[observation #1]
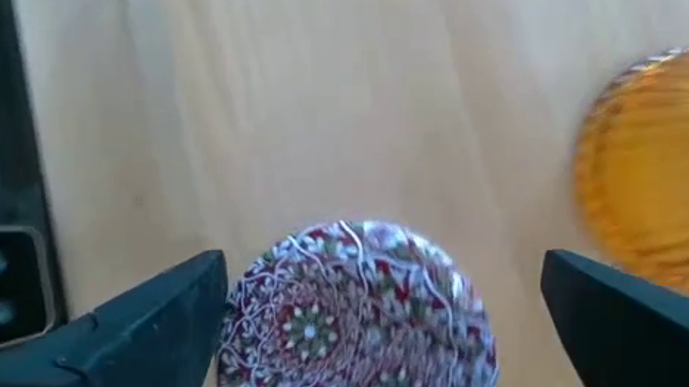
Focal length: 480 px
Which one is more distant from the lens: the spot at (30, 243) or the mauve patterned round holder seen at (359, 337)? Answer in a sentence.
Between the spot at (30, 243) and the mauve patterned round holder seen at (359, 337), the greater distance from the camera belongs to the spot at (30, 243).
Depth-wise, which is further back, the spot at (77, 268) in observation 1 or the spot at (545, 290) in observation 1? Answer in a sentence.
Comparing the spot at (77, 268) in observation 1 with the spot at (545, 290) in observation 1, the object at greater depth is the spot at (77, 268) in observation 1.
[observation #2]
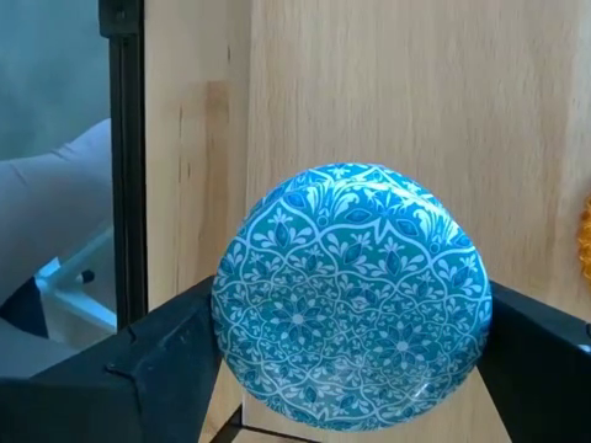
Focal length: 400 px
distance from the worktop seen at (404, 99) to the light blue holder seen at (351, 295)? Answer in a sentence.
A straight line from the worktop seen at (404, 99) to the light blue holder seen at (351, 295) would be 8.2 cm long.
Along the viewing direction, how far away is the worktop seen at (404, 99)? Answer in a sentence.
Seen from the camera, the worktop seen at (404, 99) lies at a depth of 13.3 cm.
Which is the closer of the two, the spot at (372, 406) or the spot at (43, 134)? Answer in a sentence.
Comparing how far the spot at (372, 406) and the spot at (43, 134) are from the camera, the nearer is the spot at (372, 406).
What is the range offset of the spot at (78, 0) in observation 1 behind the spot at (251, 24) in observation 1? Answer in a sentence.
The depth offset of the spot at (78, 0) in observation 1 relative to the spot at (251, 24) in observation 1 is 5.6 cm.
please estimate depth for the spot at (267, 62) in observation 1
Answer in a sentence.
Relative to the camera, the spot at (267, 62) in observation 1 sits at a depth of 15.2 cm.
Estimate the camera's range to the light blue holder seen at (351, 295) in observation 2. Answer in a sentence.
The z-distance from the camera to the light blue holder seen at (351, 295) in observation 2 is 8.0 cm.
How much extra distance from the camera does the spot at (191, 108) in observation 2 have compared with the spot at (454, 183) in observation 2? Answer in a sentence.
The depth of the spot at (191, 108) in observation 2 minus the depth of the spot at (454, 183) in observation 2 comes out to 7.4 cm.
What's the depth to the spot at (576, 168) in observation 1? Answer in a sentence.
The spot at (576, 168) in observation 1 lies at roughly 13.5 cm from the camera.
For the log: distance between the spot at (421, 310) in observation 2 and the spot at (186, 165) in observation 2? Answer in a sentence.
The real-world distance between the spot at (421, 310) in observation 2 and the spot at (186, 165) in observation 2 is approximately 16.3 cm.
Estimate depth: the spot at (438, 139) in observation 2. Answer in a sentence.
Along the camera's viewing axis, the spot at (438, 139) in observation 2 is 13.1 cm out.
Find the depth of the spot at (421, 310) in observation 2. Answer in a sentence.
The spot at (421, 310) in observation 2 sits 7.8 cm from the camera.
